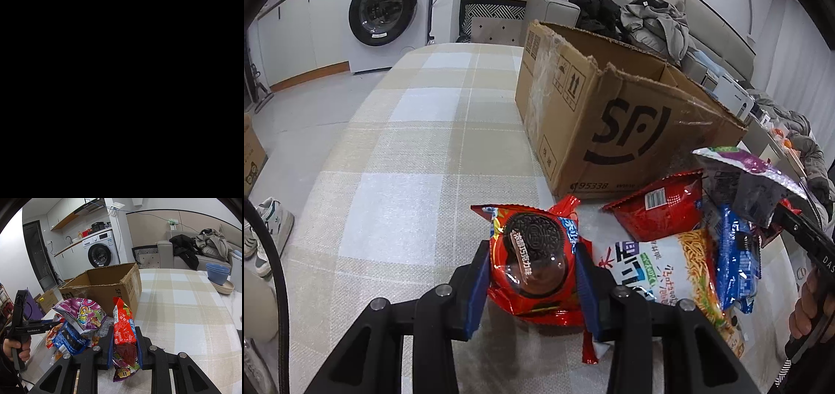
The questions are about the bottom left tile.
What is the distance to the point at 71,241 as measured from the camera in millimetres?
2352

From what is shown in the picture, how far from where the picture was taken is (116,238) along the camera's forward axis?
1.612m

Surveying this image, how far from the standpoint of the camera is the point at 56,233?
210.9 centimetres

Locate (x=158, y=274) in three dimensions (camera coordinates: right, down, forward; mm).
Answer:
(181, -109, 452)

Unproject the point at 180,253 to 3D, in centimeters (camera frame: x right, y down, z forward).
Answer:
(77.3, -58.5, 106.0)

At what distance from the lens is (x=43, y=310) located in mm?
1263

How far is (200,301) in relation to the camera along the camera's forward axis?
0.236m

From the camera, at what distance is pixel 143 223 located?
1.654 metres

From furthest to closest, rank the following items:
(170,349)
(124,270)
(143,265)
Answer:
(143,265)
(124,270)
(170,349)

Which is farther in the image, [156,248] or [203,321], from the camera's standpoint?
[156,248]

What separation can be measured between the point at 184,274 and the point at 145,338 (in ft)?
1.506

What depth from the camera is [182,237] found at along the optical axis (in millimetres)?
1028

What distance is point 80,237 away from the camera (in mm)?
2031

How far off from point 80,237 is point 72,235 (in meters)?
0.534

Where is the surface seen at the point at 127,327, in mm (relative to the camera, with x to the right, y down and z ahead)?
(7, 34, 103)

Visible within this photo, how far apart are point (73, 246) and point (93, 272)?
215.0 cm

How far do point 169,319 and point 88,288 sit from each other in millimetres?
202

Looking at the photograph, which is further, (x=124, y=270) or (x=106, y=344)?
(x=124, y=270)

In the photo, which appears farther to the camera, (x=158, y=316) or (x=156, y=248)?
(x=156, y=248)

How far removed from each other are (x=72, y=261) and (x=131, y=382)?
8.582ft

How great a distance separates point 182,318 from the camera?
0.687 ft

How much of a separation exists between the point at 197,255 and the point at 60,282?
343.6 centimetres

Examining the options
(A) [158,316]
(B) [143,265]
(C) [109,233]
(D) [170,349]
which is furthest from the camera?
(B) [143,265]
